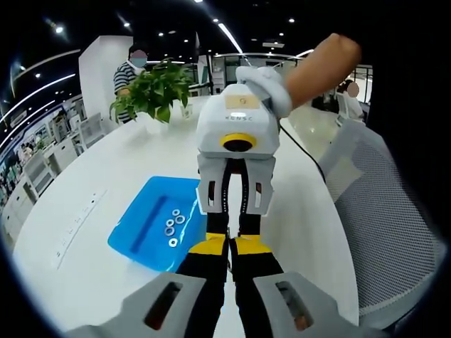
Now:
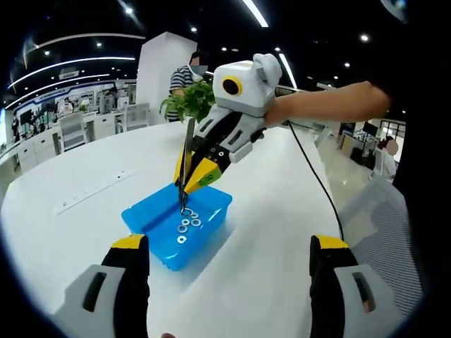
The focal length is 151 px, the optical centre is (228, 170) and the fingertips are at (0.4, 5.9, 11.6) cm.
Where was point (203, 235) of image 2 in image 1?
[192, 229]
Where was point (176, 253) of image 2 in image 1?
[173, 261]
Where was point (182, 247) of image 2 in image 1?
[177, 250]
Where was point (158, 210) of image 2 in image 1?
[141, 220]
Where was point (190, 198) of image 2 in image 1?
[166, 195]
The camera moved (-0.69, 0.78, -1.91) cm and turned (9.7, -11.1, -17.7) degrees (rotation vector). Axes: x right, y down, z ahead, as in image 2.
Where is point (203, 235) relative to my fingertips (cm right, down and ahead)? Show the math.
In image 1: (192, 229)
Lens distortion: too large to triangulate
Depth by eye ≈ 21.4 cm
Right of the camera ≈ -4.0 cm
Down from the camera ≈ 10.0 cm
Offset = (right, down, depth) - fingertips = (-4.0, 10.0, 21.4) - (0.4, 5.9, 11.6) = (-4.4, 4.1, 9.8) cm
Would closing now pinch that exact spot? no
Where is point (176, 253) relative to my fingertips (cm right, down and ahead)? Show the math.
In image 1: (173, 261)
Lens distortion: noticeable, but triangulation still works here
With the camera's turn undone = (173, 261) rotated by (-9.7, 11.1, 17.7) degrees = (170, 273)
Disparity in y = 273 - 253 = 20 px
Pixels from centre = 273 - 170 = 103 px
Depth = (focal length × move down - pixels from centre × move ahead) / disparity = (151 × 0.78 - 103 × (-1.91)) / 20 = (117.78 - (-196.73)) / 20 = 314.51 / 20 = 15.7 cm
Right of the camera ≈ -6.5 cm
Down from the camera ≈ 10.3 cm
Offset = (right, down, depth) - fingertips = (-6.5, 10.3, 15.7) - (0.4, 5.9, 11.6) = (-6.9, 4.4, 4.1) cm
Would closing now pinch that exact spot? no
